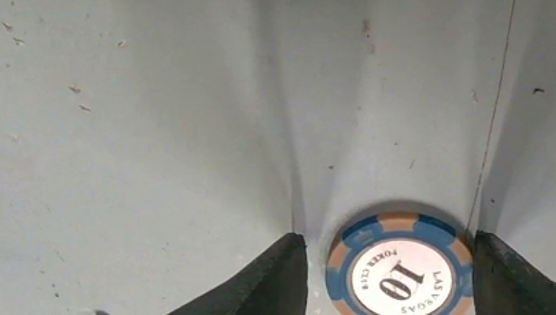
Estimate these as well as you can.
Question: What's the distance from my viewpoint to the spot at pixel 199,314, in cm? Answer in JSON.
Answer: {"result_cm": 9.6}

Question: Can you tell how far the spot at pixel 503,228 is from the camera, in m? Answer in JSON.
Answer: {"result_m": 0.139}

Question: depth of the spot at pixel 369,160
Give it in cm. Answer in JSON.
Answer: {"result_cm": 13.9}

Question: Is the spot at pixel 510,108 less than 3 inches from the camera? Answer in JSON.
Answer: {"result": false}

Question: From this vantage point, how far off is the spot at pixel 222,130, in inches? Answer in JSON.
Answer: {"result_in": 5.6}

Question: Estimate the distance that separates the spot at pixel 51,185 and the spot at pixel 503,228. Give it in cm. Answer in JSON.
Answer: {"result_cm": 11.4}

